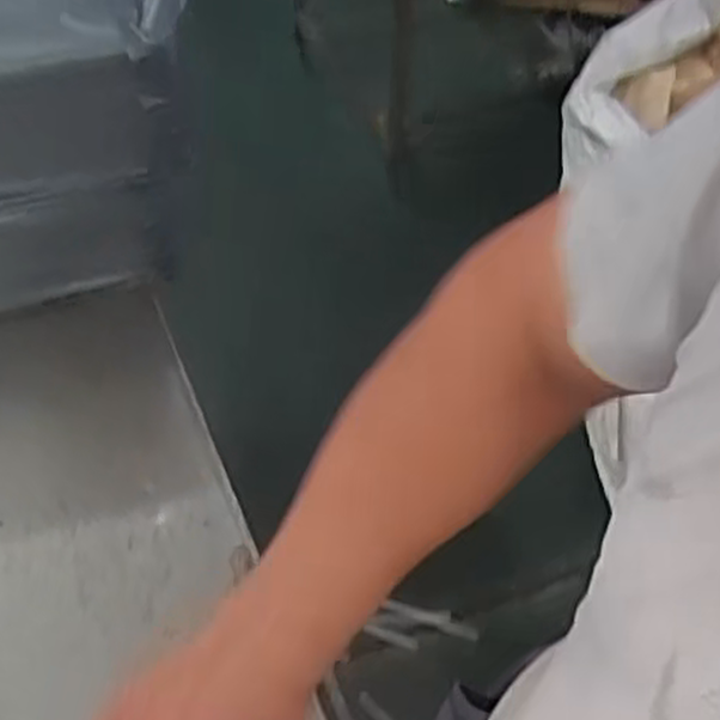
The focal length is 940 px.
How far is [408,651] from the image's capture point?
150.1cm

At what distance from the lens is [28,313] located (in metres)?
0.888

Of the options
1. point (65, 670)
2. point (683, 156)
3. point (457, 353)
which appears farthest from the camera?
point (65, 670)

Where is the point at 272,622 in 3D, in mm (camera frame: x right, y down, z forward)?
(-48, 141, 504)

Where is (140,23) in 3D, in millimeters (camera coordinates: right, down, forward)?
(-182, -279, 766)

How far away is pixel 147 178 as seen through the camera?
84.0 centimetres

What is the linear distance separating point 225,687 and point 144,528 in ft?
0.899

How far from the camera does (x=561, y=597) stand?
5.411 ft

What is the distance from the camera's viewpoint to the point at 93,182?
82.2 cm

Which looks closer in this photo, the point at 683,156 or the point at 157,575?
the point at 683,156

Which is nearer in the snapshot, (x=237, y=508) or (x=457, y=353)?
(x=457, y=353)

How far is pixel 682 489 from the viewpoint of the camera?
0.280m

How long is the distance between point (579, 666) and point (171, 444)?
1.765 ft

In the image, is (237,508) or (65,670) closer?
(65,670)

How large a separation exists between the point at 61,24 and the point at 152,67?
0.079m

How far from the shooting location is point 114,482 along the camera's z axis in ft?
2.583

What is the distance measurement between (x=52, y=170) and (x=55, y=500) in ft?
0.932

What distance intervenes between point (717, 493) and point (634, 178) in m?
0.150

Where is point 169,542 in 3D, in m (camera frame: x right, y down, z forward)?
(-0.151, 0.144, 0.731)

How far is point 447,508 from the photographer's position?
49.2 centimetres

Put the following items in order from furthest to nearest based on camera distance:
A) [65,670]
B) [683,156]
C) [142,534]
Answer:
1. [142,534]
2. [65,670]
3. [683,156]

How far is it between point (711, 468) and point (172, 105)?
66.7 cm

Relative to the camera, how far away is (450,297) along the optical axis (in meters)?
0.440
